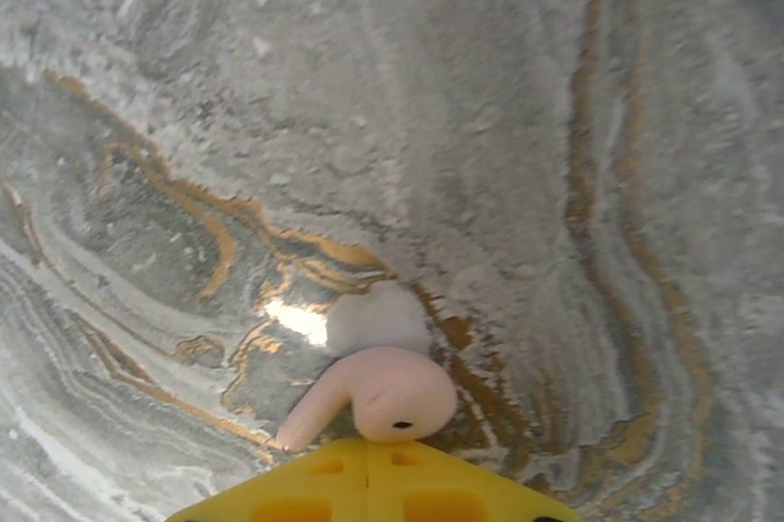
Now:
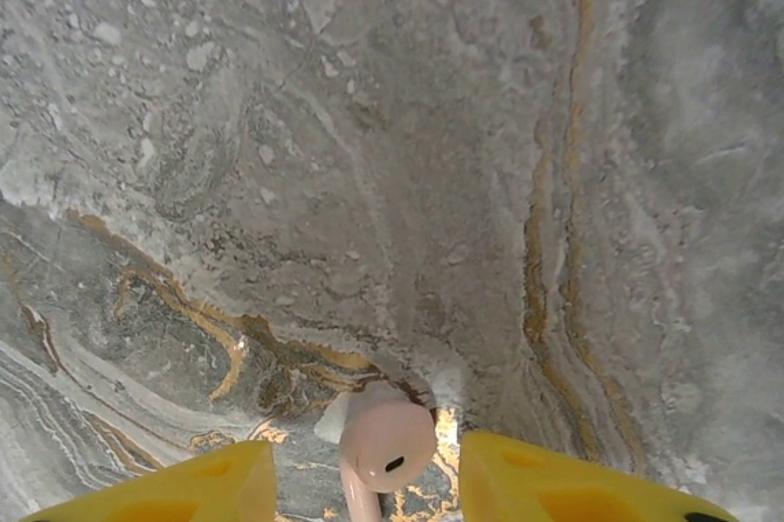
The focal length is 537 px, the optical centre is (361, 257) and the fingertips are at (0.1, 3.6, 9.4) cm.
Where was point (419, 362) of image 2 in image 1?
[434, 259]
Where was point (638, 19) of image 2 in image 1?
out of view
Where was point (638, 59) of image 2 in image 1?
out of view
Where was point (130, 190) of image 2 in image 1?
[110, 45]
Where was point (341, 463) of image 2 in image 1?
[341, 383]
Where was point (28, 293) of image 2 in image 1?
[7, 170]
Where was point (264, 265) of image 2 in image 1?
[257, 135]
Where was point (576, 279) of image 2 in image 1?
[635, 152]
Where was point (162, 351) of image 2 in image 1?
[146, 241]
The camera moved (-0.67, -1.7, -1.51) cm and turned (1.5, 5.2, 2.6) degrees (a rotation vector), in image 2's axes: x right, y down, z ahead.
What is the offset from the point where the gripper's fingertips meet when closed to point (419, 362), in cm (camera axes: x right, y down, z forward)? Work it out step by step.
Same point in image 1: (434, 259)
Lens distortion: small
With the camera's turn undone = (434, 259) rotated by (-1.5, -5.2, -2.6) degrees = (385, 271)
Disparity in y = 271 - 362 = -91 px
Pixels from centre = 271 - 257 = 14 px
Depth = (focal length * move down - pixels from centre * move ahead) / disparity = (537 * (-1.7) - 14 * (-1.51)) / (-91) = (-912.9 - (-21.14)) / (-91) = -891.76 / (-91) = 9.8 cm
Right of the camera = (x - centre x) * depth / focal length = (419 - 361) * 9.8 / 537 = 1.1 cm
Down from the camera = (y - centre y) * depth / focal length = (362 - 257) * 9.8 / 537 = 1.9 cm
Offset = (right, down, depth) - fingertips = (1.1, 1.9, 9.8) - (0.1, 3.6, 9.4) = (1.0, -1.7, 0.4) cm
Would the fingertips close on that exact spot? maybe
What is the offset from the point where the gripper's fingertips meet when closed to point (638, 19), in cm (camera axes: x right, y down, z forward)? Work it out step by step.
Same point in image 1: out of view, so can't triangulate
Estimated depth ≈ 7.5 cm
Right of the camera = (x - centre x) * depth / focal length = (638 - 361) * 7.5 / 537 = 3.9 cm
Down from the camera = (y - centre y) * depth / focal length = (19 - 257) * 7.5 / 537 = -3.3 cm
Offset = (right, down, depth) - fingertips = (3.9, -3.3, 7.5) - (0.1, 3.6, 9.4) = (3.8, -6.9, -1.9) cm
Would the fingertips close on that exact spot? no
